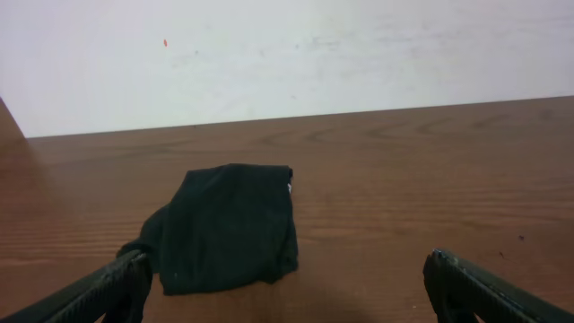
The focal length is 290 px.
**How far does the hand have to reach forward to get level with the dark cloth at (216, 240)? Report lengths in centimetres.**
The dark cloth at (216, 240) is 16.9 cm ahead.

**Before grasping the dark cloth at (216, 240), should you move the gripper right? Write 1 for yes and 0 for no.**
0

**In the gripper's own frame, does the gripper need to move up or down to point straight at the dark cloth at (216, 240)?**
The gripper should go down.

